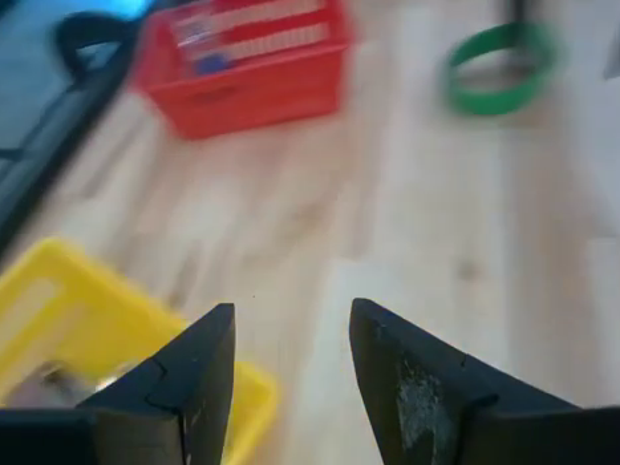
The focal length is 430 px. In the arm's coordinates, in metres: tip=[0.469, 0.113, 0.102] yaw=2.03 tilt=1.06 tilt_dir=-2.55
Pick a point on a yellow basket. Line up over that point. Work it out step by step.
Yellow basket: at (61, 311)
Spot straight below the gripper: (340, 437)
Offset right in the picture ≈ -0.143 m
Offset up in the picture ≈ 0.068 m
Picture right, in the arm's axes = (cos(yaw), sin(yaw)) = (cos(2.03), sin(2.03)) = (-0.443, 0.896)
Picture up, in the arm's axes = (-sin(yaw), cos(yaw)) = (-0.896, -0.443)
Move = offset right × picture right + offset up × picture up = -0.143 × (-0.443, 0.896) + 0.068 × (-0.896, -0.443) = (0.002, -0.158) m
New position = tip + move = (0.469, 0.113) + (0.002, -0.158) = (0.471, -0.045) m
Length of the move = √(0.002² + (-0.158)²) = 0.158 m
Lined up before the move (within 0.02 m)? 0.158 ≥ 0.02, so no
